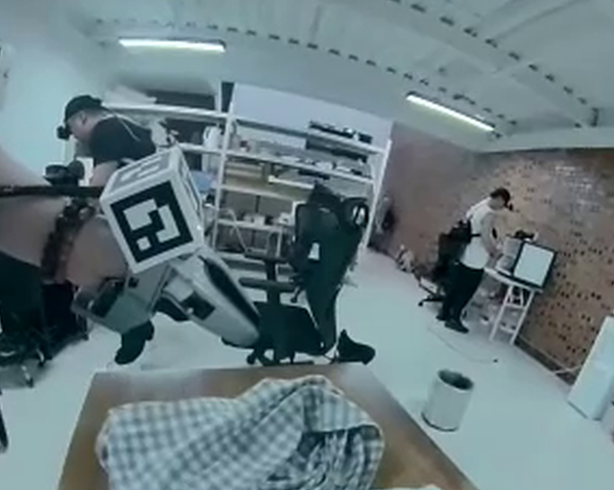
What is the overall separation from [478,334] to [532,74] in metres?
2.914

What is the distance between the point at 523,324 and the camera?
10.673 ft

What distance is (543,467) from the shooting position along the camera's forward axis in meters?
1.251

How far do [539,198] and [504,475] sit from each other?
3.508 meters

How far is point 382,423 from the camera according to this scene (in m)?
0.552

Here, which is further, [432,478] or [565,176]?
[565,176]

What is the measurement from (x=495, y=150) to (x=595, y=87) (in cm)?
198.9

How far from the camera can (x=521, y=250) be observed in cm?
314.5

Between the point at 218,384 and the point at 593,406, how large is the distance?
2.834 metres

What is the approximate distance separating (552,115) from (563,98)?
60.2 centimetres

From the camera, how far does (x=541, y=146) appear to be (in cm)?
372.6

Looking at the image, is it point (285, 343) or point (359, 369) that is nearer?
point (359, 369)

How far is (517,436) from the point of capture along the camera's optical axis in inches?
60.26

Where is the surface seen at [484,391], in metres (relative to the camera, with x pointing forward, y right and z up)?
(2.077, 1.329, -1.065)

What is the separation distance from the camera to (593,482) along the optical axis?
3.603ft

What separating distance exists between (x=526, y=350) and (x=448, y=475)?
355.2 cm

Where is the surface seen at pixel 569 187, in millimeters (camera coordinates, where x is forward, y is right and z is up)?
(3132, 2889, 840)

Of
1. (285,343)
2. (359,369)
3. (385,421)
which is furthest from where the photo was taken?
(285,343)

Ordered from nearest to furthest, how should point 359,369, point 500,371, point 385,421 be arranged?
point 385,421, point 359,369, point 500,371

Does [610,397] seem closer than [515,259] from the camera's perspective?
Yes

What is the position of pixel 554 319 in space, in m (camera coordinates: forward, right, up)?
(2.852, 2.617, -0.673)

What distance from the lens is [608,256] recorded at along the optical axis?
2.425m

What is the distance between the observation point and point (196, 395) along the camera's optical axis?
0.583 m
